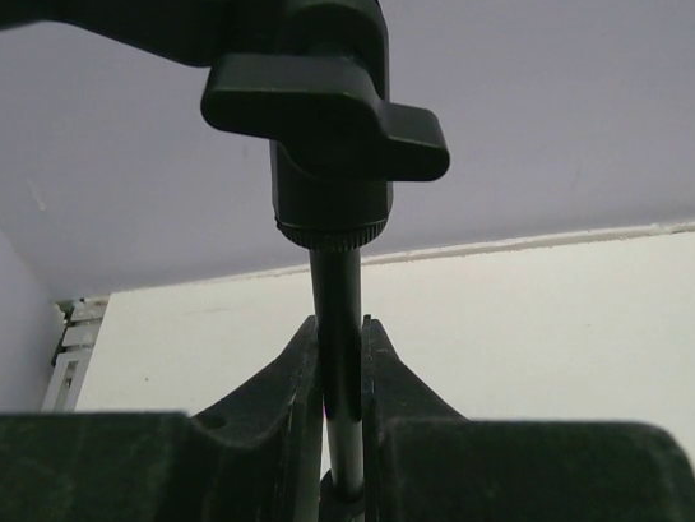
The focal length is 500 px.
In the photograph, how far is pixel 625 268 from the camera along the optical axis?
47.0 cm

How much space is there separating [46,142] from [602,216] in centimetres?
51.1

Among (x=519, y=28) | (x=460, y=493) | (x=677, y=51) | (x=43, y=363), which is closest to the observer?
(x=460, y=493)

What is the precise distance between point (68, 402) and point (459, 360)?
32.5cm

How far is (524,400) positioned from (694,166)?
0.305 m

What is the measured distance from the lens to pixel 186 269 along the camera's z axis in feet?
1.604

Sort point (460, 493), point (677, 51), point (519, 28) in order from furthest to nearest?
point (677, 51) > point (519, 28) > point (460, 493)

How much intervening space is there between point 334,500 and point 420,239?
361mm

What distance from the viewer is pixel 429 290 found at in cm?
46.4

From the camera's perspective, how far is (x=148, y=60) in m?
0.355

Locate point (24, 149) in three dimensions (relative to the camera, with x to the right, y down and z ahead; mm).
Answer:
(-248, -85, 391)

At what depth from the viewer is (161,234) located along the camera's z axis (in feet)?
1.507

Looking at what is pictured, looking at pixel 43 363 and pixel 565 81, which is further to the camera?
pixel 43 363

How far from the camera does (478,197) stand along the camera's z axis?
472 mm

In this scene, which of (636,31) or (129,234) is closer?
(636,31)

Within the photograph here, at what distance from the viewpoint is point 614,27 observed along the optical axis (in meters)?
0.374

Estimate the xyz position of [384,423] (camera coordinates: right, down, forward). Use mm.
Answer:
(6, 24, 74)

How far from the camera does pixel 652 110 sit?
42.9 centimetres

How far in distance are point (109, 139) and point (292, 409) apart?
37.4 centimetres

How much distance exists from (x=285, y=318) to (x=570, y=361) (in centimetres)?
24.5

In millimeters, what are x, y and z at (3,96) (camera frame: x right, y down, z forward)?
(-244, -116, 361)

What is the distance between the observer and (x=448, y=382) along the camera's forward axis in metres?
0.391
